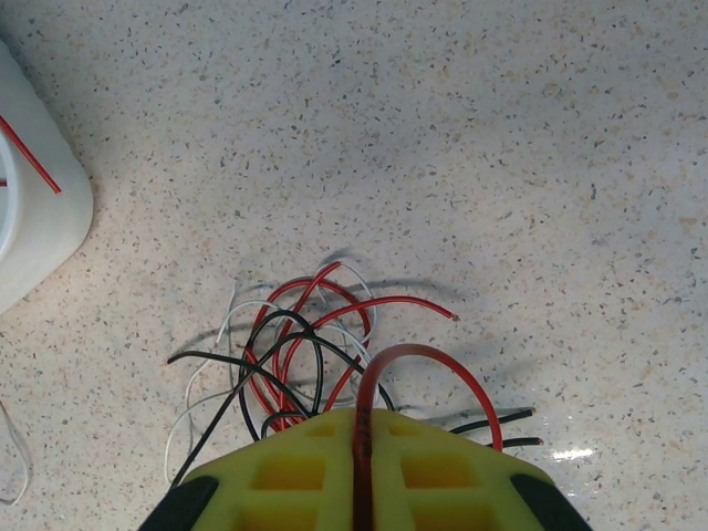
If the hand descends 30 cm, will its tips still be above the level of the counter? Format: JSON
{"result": false}
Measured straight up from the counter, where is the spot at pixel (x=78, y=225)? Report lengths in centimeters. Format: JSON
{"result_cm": 1.7}
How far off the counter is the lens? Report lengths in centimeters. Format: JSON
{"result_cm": 23.5}
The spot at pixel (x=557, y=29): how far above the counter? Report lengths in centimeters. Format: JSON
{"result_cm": 0.0}
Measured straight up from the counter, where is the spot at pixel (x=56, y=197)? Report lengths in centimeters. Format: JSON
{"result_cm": 3.9}
